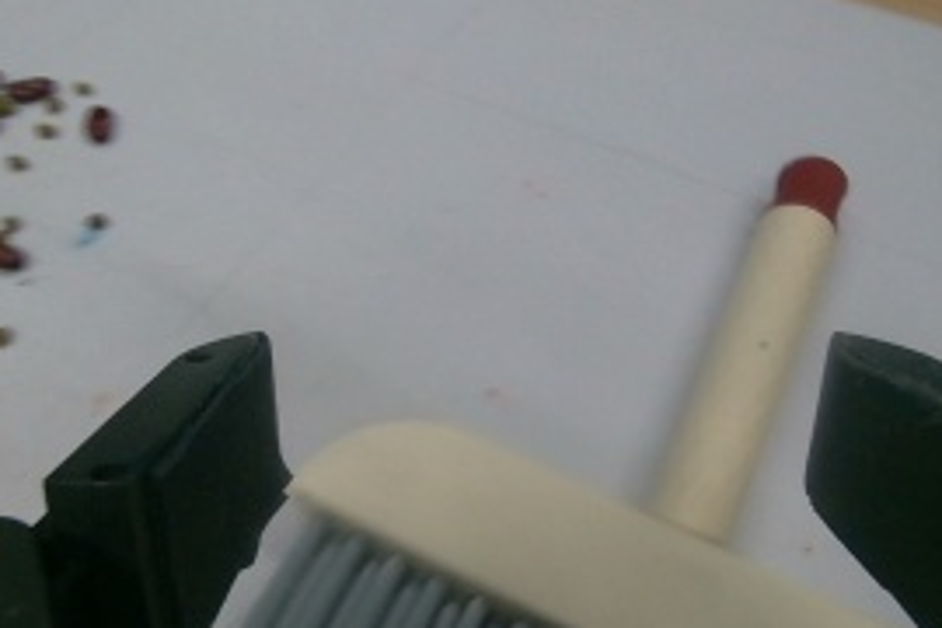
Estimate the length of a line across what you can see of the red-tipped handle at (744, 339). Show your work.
True size ≈ 2.3 cm
Opposite edges: (715, 328), (793, 358)
Size in the image = √((793 − 715)² + (358 − 328)²) = 84 px
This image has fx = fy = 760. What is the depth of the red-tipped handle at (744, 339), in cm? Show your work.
Distance from the camera = focal length × true size / size in the image = 760 × 2.3 / 84 = 20.8 cm
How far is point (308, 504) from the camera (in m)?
0.161
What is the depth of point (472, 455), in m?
0.166
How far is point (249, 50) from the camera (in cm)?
28.3
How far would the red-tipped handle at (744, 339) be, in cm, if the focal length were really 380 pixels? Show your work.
Distance from the camera = focal length × true size / size in the image = 380 × 2.3 / 84 = 10.4 cm
